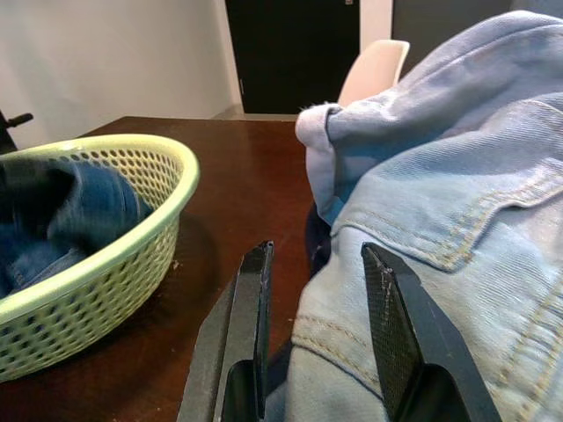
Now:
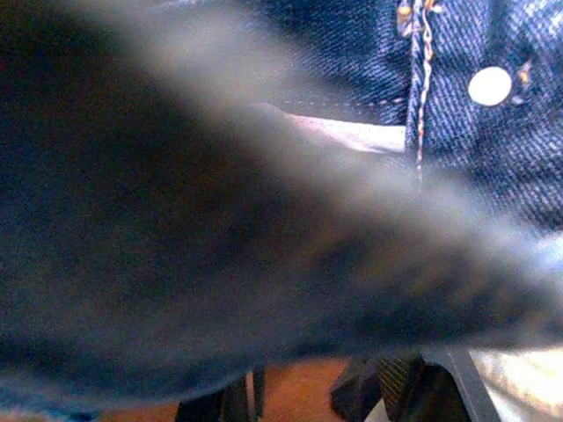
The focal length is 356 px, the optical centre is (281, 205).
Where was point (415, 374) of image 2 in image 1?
moved
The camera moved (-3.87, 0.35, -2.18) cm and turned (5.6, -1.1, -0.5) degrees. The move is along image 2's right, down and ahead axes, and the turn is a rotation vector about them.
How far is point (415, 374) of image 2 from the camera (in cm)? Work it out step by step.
In image 1: it moved, so can't triangulate
Depth: about 6.9 cm
